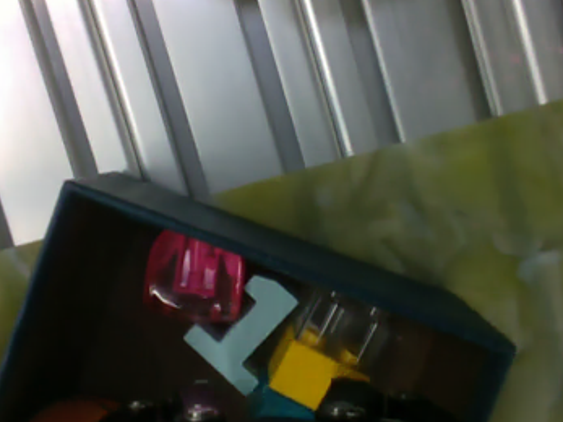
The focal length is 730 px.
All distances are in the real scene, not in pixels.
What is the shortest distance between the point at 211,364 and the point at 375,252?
7.7 centimetres

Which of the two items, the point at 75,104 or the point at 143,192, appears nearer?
the point at 143,192

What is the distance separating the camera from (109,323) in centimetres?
28.5

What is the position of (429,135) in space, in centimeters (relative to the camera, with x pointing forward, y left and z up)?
(29.0, -5.9, 3.0)

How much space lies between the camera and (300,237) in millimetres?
291

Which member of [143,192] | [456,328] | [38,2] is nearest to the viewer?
[456,328]

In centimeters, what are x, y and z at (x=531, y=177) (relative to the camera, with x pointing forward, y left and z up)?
(29.1, -9.9, 1.3)

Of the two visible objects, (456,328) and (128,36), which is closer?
(456,328)

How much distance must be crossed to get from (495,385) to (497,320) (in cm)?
7.2

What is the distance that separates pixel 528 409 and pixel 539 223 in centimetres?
7.6

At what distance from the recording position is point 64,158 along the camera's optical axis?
0.945 feet

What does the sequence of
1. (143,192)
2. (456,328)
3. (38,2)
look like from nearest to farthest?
(456,328), (143,192), (38,2)

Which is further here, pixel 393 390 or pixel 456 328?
pixel 393 390

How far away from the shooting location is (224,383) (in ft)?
0.946

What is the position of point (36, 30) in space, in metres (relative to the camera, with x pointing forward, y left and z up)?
(0.284, 0.095, 0.070)

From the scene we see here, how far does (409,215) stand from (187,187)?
8.9 cm

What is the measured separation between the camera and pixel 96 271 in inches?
10.84

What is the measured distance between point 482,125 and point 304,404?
5.02 inches

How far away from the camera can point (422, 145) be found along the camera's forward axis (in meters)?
0.289

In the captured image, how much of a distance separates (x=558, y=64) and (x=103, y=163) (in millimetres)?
184

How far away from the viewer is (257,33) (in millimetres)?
286

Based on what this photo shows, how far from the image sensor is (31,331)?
22.6 cm

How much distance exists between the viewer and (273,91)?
0.288 metres
